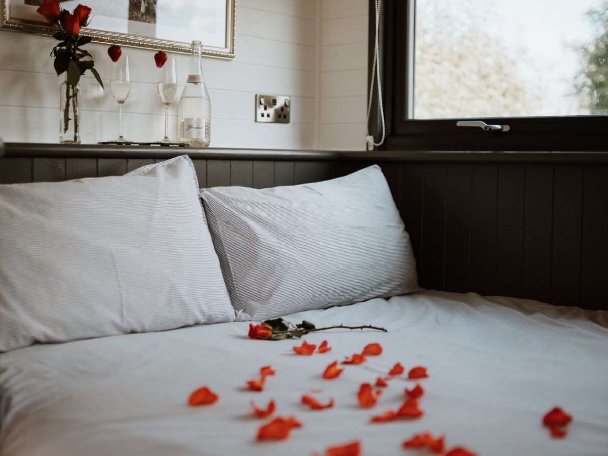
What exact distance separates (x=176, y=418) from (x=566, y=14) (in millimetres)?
1734

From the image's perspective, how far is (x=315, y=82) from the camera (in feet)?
9.23

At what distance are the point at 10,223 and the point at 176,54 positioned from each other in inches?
39.2

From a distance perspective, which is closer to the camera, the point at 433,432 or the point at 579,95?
the point at 433,432

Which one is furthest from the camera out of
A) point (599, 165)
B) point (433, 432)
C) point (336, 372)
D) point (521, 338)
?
point (599, 165)

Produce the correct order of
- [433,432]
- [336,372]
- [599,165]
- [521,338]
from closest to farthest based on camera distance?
[433,432]
[336,372]
[521,338]
[599,165]

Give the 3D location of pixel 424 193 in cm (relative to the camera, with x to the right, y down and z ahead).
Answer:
(38, -11, 239)

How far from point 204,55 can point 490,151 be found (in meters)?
0.96

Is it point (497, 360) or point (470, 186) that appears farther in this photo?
point (470, 186)

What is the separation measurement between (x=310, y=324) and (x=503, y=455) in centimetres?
79

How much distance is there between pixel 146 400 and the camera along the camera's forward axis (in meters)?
1.20

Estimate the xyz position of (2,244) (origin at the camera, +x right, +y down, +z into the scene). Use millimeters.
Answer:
(-615, 34, 1523)

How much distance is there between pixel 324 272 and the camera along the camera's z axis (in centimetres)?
198

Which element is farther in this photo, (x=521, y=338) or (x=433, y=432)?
(x=521, y=338)

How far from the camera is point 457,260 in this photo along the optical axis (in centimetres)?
231

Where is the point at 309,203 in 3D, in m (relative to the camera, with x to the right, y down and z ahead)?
(0.02, -0.07, 2.07)

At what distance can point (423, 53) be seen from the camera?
2.60 m

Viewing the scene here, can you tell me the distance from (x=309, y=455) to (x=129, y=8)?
64.7 inches

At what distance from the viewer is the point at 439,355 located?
1.51 meters

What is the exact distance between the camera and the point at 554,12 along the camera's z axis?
2.26m

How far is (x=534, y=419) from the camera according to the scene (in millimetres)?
1138

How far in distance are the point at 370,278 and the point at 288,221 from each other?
0.29 metres

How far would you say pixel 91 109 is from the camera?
2.17m
